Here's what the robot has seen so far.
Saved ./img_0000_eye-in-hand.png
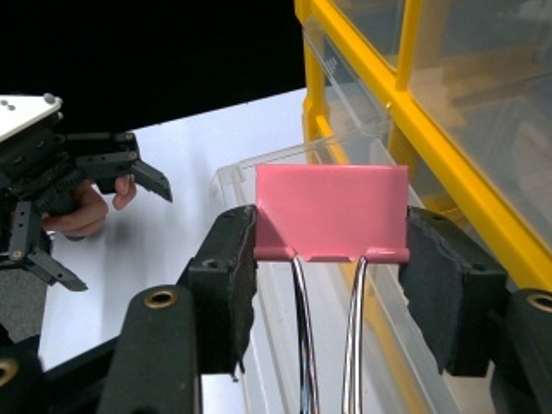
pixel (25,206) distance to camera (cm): 28.7
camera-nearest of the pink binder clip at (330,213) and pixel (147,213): pink binder clip at (330,213)
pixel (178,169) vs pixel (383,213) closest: pixel (383,213)
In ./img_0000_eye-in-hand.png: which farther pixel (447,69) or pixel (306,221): pixel (447,69)
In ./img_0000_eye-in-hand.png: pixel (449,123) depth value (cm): 13.4
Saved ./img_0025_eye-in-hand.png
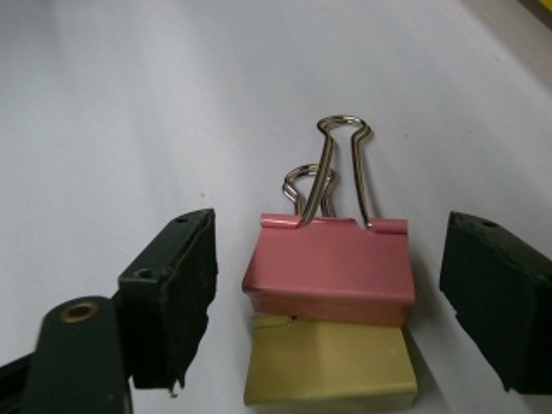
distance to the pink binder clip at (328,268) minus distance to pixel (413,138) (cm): -4.0
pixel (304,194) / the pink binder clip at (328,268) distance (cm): 4.4
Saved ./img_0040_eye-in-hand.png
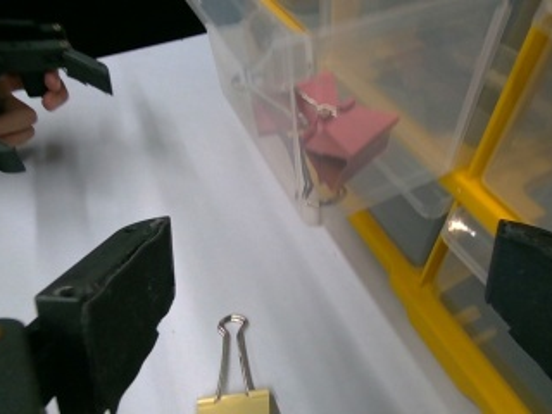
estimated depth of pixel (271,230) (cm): 30.3
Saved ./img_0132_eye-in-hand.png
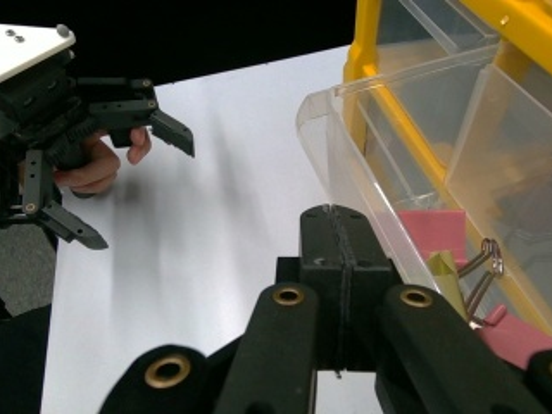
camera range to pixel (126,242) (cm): 35.0
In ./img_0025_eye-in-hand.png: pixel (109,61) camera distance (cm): 18.4
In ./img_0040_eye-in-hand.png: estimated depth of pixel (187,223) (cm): 31.5
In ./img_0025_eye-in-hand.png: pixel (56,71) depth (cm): 18.8
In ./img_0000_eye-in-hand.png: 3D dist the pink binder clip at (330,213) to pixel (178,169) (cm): 41.1
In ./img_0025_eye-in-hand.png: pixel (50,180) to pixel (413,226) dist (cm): 14.4
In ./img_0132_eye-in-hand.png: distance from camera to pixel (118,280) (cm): 32.6
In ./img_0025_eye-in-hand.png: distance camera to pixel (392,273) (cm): 9.1
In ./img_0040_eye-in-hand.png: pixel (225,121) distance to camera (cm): 40.4
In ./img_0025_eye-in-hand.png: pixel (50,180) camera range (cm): 15.9
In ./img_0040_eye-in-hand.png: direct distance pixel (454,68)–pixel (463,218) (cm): 7.6
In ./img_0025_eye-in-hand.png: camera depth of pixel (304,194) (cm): 13.3
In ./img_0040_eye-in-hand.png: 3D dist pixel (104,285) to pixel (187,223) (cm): 25.4
